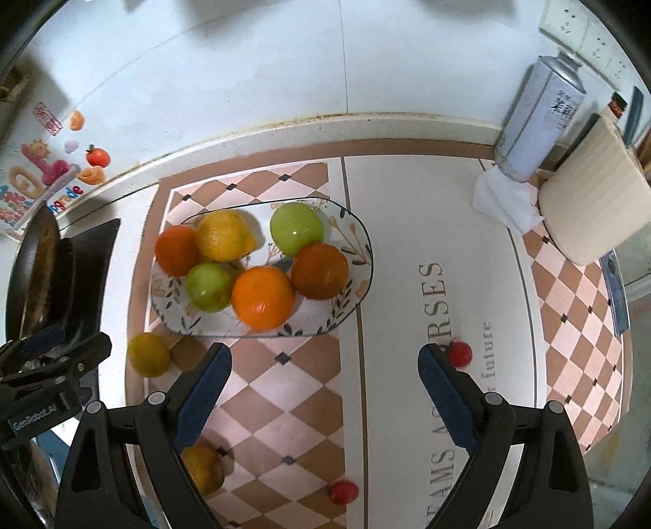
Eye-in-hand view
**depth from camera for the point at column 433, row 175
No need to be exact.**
About 32 centimetres.

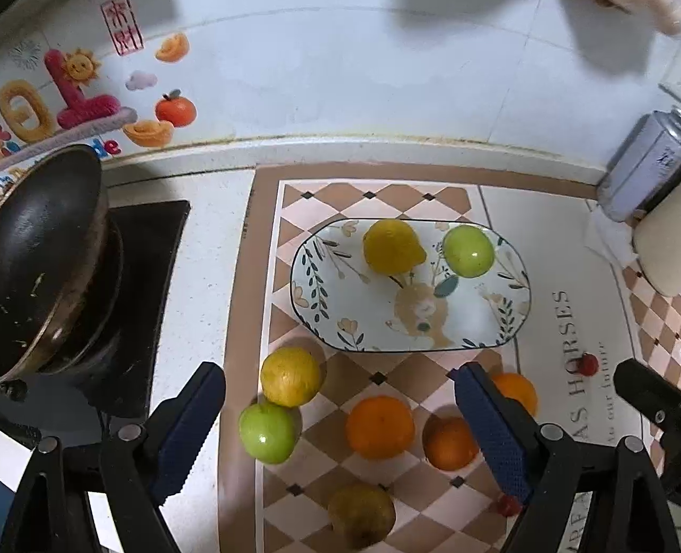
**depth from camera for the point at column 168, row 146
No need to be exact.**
About 42 centimetres.

